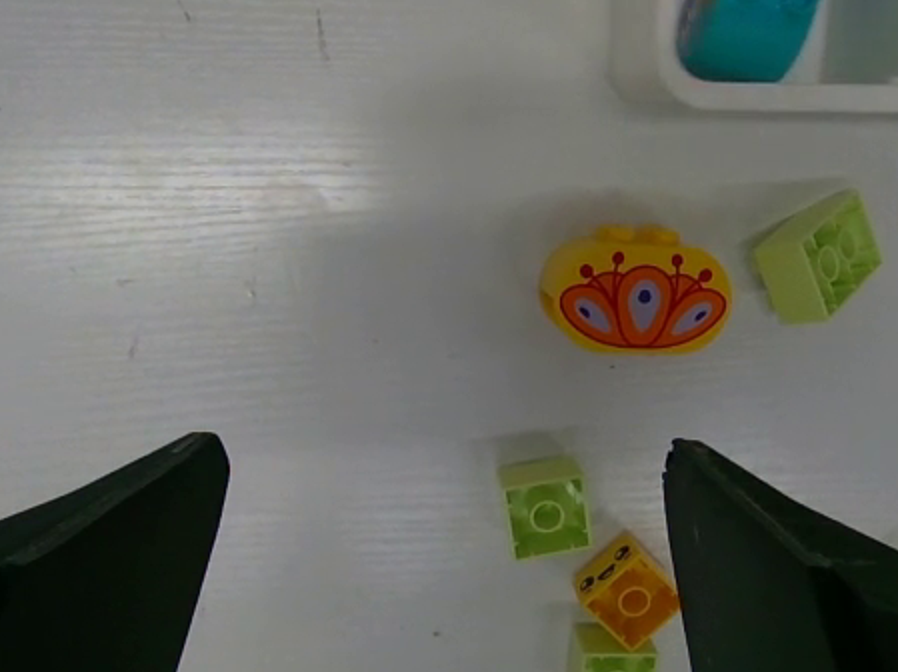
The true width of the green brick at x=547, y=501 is 3.0 cm.
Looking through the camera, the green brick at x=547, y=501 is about 29.8 cm away.
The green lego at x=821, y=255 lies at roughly 27.9 cm from the camera.
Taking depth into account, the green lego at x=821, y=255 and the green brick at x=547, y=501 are 13.3 cm apart.
